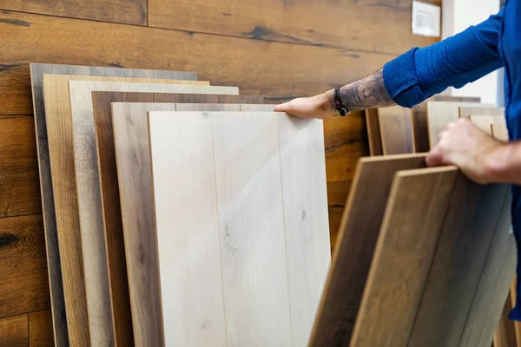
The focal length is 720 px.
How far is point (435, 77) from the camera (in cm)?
193.5
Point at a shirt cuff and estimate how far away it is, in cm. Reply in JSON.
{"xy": [403, 80], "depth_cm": 198.2}
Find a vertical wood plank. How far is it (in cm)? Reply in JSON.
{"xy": [187, 228], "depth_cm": 182.1}
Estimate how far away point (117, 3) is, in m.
2.242
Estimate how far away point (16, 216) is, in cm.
211.1
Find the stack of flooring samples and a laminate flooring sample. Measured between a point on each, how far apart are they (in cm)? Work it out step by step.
Stack of flooring samples: at (176, 210), depth ≈ 180.0 cm
Laminate flooring sample: at (241, 225), depth ≈ 193.5 cm
Gap across the image ≈ 16.7 cm
Depth gap = 193.5 − 180.0 = 13.5 cm
Total distance = √(gap across the image² + depth gap²) = √(16.7² + 13.5²) = 21.5 cm
